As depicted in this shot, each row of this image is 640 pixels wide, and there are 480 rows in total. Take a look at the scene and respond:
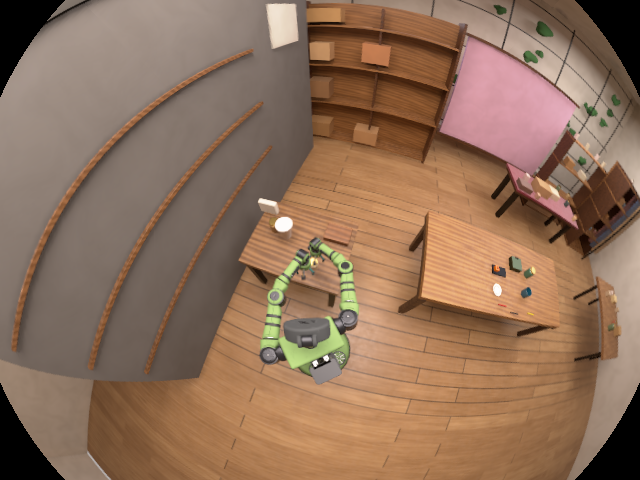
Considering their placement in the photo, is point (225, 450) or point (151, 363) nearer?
point (151, 363)

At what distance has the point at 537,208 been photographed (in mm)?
2764

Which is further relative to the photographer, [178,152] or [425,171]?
[425,171]

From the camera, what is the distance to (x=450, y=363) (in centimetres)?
177.4

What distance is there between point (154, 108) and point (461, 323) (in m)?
3.357

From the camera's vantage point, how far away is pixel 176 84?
2.609 ft

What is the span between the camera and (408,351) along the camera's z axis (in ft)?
6.238

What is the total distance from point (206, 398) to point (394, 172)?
4093mm

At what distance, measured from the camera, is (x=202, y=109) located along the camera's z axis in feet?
3.566

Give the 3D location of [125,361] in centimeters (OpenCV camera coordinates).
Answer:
(-133.7, 83.5, 83.0)

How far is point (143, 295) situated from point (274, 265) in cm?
106.6

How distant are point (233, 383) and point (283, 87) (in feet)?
10.774

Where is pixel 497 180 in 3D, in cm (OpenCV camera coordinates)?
(372.5, -124.9, 320.3)

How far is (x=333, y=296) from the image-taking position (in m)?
1.755

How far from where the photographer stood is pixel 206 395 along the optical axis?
1.656 meters

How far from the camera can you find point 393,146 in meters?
3.429

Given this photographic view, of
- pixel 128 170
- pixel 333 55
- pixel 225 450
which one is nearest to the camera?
pixel 128 170

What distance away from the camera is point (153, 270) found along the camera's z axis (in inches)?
42.92

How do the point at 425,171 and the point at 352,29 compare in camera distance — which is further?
the point at 425,171

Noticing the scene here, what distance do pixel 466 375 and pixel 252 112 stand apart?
3552mm

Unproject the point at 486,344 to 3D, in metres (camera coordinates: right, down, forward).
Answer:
(2.064, 1.295, 1.813)

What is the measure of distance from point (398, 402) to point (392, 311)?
1.033m

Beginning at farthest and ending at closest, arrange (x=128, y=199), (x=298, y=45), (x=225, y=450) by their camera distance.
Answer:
1. (x=298, y=45)
2. (x=225, y=450)
3. (x=128, y=199)
